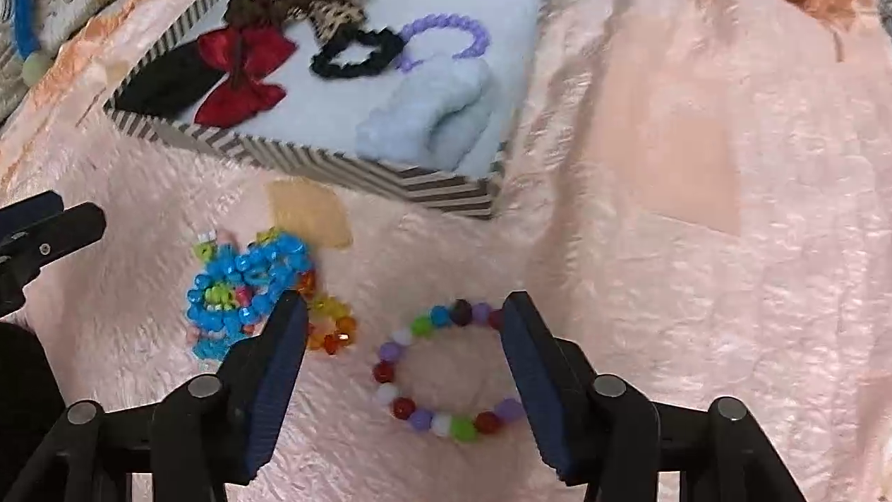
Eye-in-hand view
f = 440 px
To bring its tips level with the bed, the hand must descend 60mm.
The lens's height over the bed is 183mm.
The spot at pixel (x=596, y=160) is 18mm above the bed.
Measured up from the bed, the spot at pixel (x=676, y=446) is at 99mm.
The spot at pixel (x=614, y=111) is 18mm above the bed.
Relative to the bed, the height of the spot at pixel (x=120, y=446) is 122mm.
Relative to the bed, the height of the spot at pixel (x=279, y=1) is 29mm.
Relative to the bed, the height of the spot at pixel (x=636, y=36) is 19mm.
